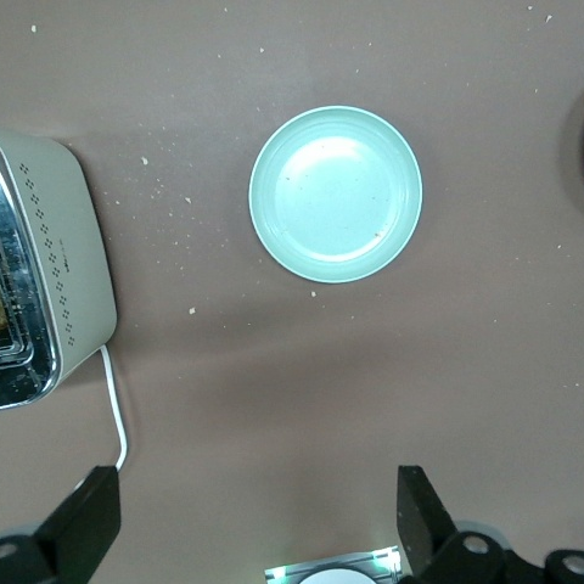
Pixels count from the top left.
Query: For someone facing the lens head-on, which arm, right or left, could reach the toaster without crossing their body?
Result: right
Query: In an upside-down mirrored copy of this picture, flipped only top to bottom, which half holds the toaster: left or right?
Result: left
